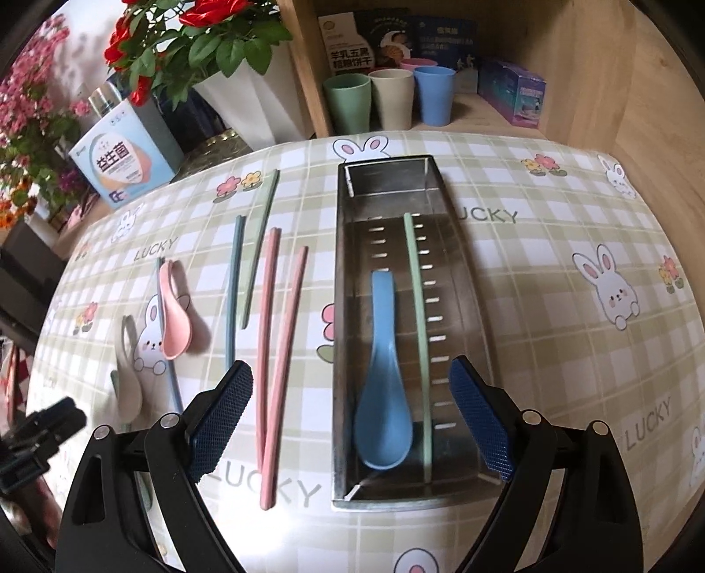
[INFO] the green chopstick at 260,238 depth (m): 0.274
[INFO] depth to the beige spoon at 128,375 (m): 0.205
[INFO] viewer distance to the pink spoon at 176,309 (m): 0.231
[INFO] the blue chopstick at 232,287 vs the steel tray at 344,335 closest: steel tray
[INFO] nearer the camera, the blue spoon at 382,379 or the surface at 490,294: blue spoon at 382,379
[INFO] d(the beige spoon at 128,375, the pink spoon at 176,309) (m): 0.095
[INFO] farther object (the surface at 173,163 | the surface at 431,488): surface at 173,163
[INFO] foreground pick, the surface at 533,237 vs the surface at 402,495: surface at 402,495
